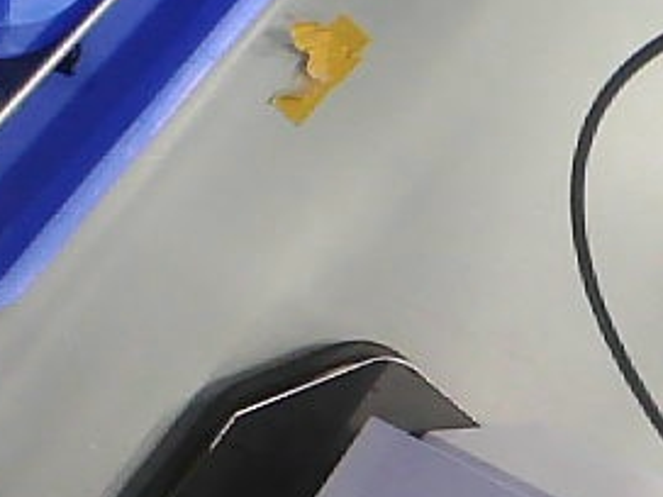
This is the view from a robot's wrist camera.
Operator: Please tell me the depth of the point at x=110, y=247 as seen from the camera. Use inches. Round it. Digits only.
Robot: 42
Operator: Give the depth of the point at x=171, y=442 relative to the camera. Use inches. Round it. Digits only.
Robot: 42
Operator: How far is the point at x=357, y=222 from where the picture was taken, in inches? Round it. Digits only.
Robot: 45
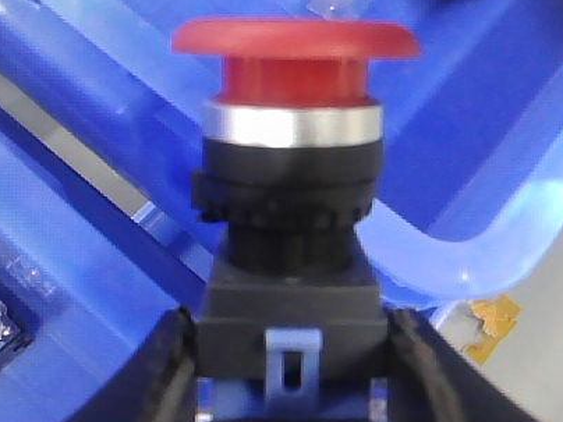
Operator: Please tell me the depth of the point at x=457, y=407 as seen from the camera. Use inches. Round it. Digits only.
Robot: 3
Operator: Give the depth of the point at x=4, y=412 relative to the camera. Use inches. Round it. Digits only.
Robot: 12
Operator: How far is the point at x=145, y=361 from where the picture was taken, in inches? Round it. Digits only.
Robot: 4
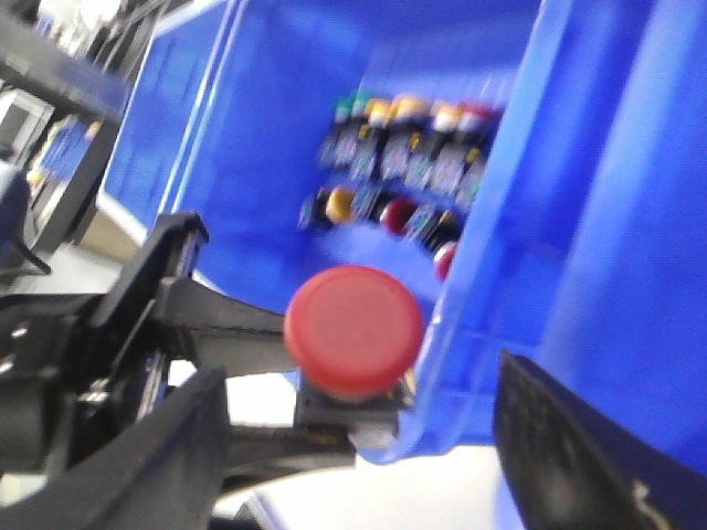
Operator: Please tell me the depth of the point at x=558, y=366 as seen from the camera. Use inches. Round it. Digits only.
Robot: 6
Operator: Give the depth of the point at x=177, y=483 relative to the camera. Use inches. Round it. Digits only.
Robot: 3
Operator: How far is the point at x=590, y=289 from where the picture was taken, in inches? Round it. Digits only.
Robot: 6
